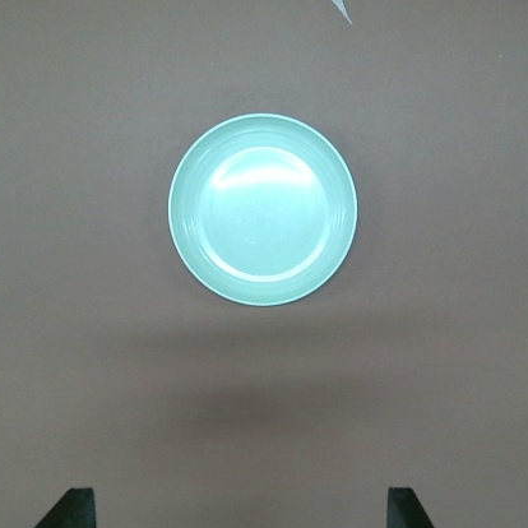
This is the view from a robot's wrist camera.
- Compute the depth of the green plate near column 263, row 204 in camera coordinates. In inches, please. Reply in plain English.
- The z-distance from the camera to the green plate near column 263, row 204 is 21.0 inches.
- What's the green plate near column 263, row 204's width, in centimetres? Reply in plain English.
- Edge to edge, the green plate near column 263, row 204 spans 19.6 centimetres.
